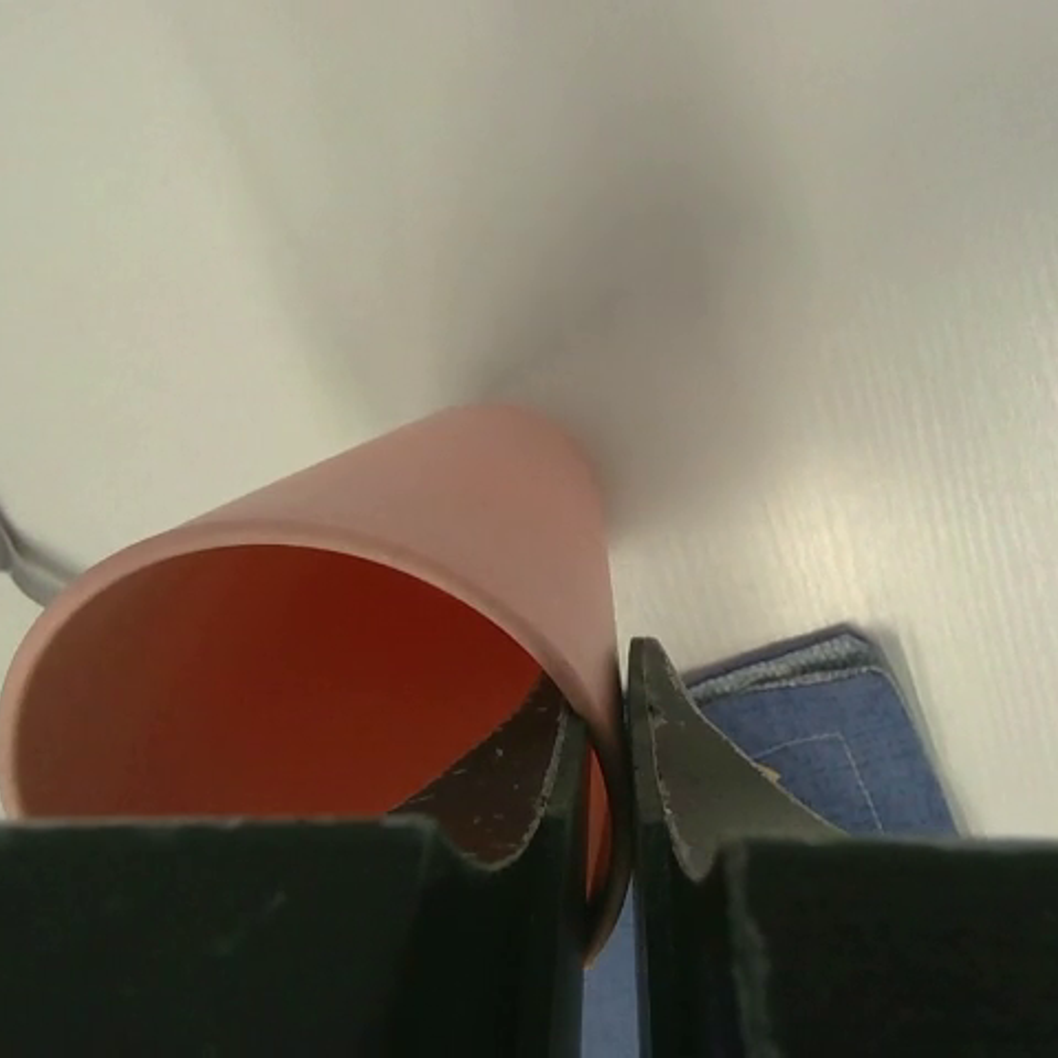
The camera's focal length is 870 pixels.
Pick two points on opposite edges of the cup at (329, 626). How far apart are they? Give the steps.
Real span ~ 6.8 cm
Endpoints: (90, 570), (618, 694)
Span in pixels = sqrt((618 - 90)**2 + (694 - 570)**2) = 542 px
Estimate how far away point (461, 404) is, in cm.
24.8
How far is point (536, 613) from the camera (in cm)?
10.7
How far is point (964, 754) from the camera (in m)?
0.24
